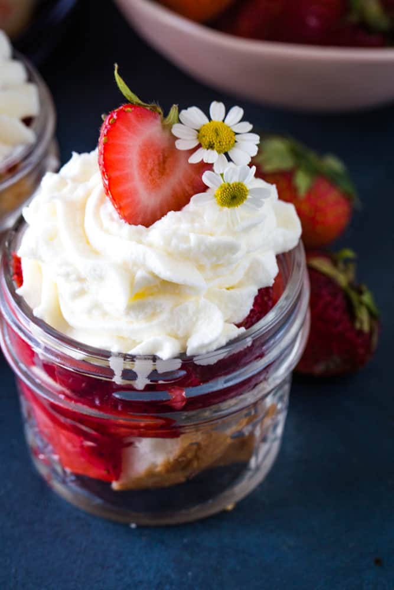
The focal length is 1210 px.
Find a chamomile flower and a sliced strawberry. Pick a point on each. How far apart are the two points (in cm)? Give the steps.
Chamomile flower: at (216, 136), depth: about 26.5 cm
Sliced strawberry: at (145, 161), depth: about 27.2 cm
Difference in the image plane: about 1.7 cm
Depth difference = 27.2 - 26.5 = 0.7 cm
Straight-line distance = sqrt(difference in the image plane^2 + depth difference^2) = sqrt(1.7^2 + 0.7^2) = 1.8 cm
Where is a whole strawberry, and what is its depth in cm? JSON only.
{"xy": [338, 317], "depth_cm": 32.9}
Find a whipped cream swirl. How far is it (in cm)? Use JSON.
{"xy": [146, 266], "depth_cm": 26.5}
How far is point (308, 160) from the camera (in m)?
0.37
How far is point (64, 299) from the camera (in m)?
0.27
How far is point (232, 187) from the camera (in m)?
0.26
